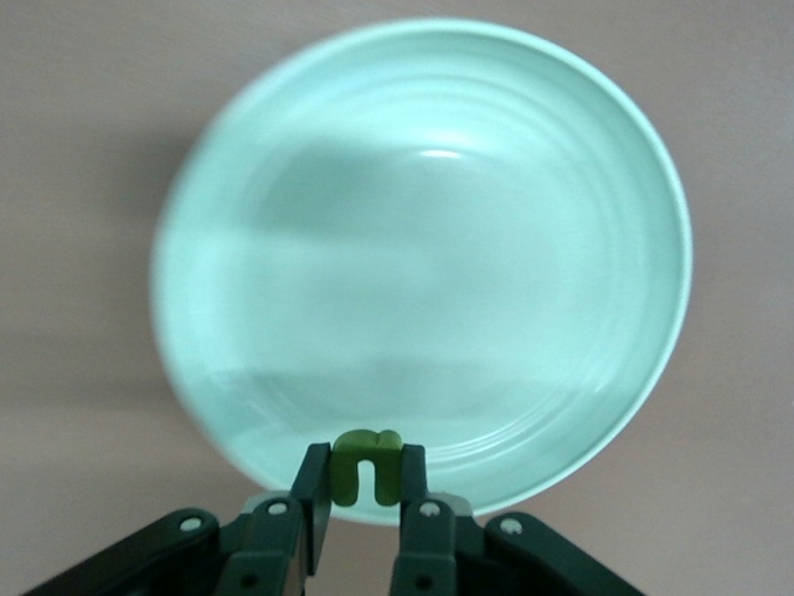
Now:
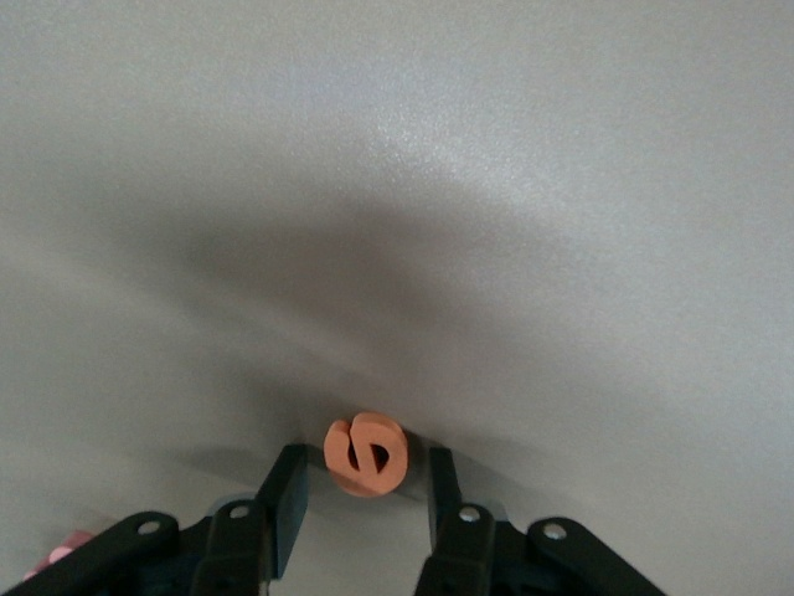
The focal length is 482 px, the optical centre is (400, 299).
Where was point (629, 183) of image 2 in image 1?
out of view
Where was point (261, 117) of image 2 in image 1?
out of view
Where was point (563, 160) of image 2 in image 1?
out of view
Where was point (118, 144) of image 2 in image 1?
out of view
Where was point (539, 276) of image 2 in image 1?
out of view
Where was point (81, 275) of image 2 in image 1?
out of view
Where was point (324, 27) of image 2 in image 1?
out of view
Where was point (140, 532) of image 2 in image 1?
on the gripper
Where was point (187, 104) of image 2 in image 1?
out of view
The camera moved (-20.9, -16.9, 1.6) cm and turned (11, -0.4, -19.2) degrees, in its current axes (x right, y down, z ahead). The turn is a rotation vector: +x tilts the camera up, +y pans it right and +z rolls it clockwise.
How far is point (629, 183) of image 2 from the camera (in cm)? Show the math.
In image 1: out of view, so can't triangulate
Estimated depth: about 13.8 cm
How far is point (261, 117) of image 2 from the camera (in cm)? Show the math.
In image 1: out of view, so can't triangulate
Estimated depth: about 13.5 cm
